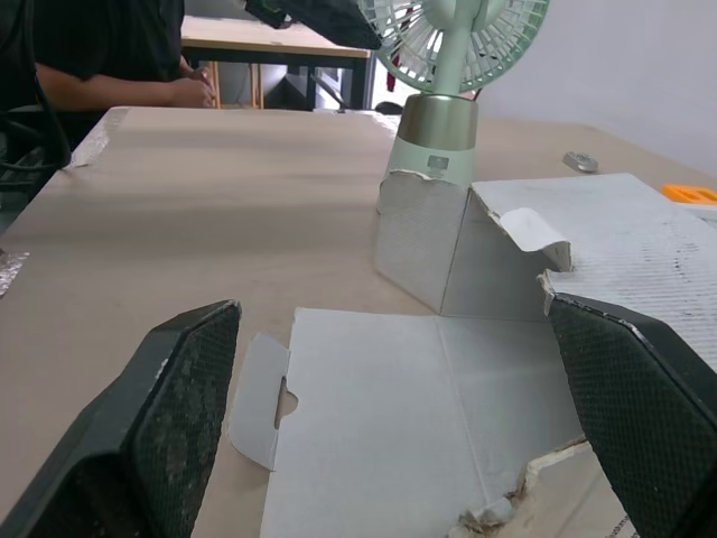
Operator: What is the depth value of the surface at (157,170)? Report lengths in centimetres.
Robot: 41.3 centimetres
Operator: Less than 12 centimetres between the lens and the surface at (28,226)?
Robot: No
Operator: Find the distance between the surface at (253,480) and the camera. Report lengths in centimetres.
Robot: 16.2 centimetres
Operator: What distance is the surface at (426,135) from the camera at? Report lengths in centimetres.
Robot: 33.7 centimetres
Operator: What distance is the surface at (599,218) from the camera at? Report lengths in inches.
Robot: 7.4 inches
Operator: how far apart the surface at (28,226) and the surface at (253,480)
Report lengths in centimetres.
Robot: 26.3 centimetres
